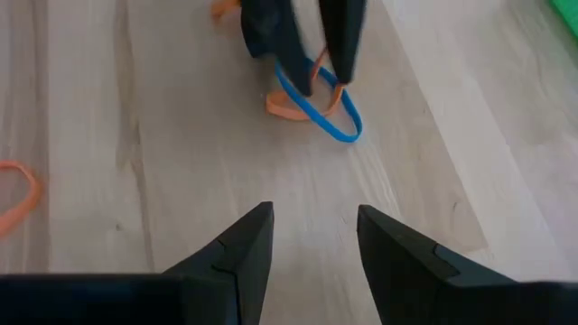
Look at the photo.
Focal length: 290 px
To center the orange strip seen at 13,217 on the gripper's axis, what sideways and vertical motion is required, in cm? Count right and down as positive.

(-15.1, 2.1)

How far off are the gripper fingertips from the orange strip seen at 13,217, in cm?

15.6

